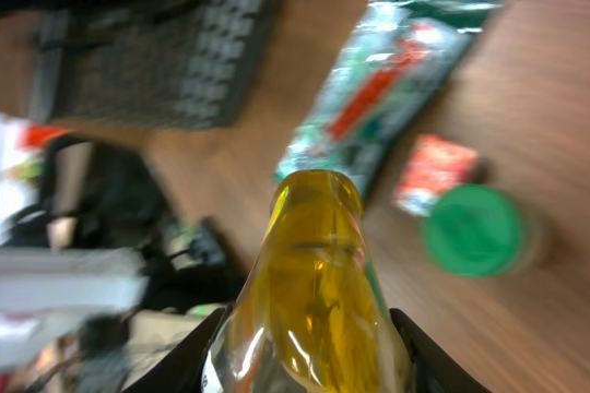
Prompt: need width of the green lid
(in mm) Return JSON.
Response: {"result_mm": 66}

